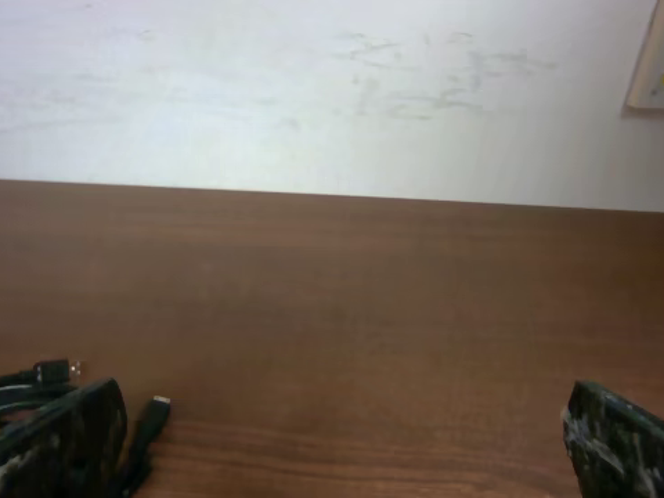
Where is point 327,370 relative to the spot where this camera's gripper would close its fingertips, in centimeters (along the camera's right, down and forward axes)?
(-0.6, 5.7, 24.5)

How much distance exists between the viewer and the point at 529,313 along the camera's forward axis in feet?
1.321

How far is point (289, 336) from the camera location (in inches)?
14.69

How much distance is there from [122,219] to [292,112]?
0.249 m

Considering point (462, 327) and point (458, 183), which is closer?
point (462, 327)

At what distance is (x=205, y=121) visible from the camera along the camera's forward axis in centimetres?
59.2

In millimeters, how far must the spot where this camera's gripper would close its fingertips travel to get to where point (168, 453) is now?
229

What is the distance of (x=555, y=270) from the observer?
46.8 centimetres

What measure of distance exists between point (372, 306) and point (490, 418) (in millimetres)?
144

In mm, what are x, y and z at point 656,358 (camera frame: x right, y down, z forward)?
(262, 89, 352)

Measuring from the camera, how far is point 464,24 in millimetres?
509

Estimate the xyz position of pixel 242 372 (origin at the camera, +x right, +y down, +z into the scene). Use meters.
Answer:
(-0.066, 0.092, 0.337)

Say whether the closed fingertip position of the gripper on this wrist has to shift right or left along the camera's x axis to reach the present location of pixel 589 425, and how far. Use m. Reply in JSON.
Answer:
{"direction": "right", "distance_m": 0.047}

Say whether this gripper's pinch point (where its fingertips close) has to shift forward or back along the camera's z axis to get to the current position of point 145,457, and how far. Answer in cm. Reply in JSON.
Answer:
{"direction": "forward", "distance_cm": 18.0}

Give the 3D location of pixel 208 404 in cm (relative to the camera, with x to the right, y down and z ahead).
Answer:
(-8.5, 10.7, 31.1)

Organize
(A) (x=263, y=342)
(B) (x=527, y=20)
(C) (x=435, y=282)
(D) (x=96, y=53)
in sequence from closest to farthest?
(A) (x=263, y=342) < (C) (x=435, y=282) < (B) (x=527, y=20) < (D) (x=96, y=53)

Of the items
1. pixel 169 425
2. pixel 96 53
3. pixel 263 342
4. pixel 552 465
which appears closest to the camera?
pixel 552 465

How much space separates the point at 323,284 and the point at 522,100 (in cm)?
34.3

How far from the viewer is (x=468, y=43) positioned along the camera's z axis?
518 millimetres

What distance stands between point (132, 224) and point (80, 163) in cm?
17.3

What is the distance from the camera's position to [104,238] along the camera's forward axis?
514 mm

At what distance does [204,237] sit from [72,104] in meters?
0.273

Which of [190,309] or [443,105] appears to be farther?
[443,105]

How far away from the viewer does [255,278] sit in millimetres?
447

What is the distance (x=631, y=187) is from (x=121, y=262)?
63.8 cm

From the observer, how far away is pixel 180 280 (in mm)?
443

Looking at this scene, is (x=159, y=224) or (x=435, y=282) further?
(x=159, y=224)
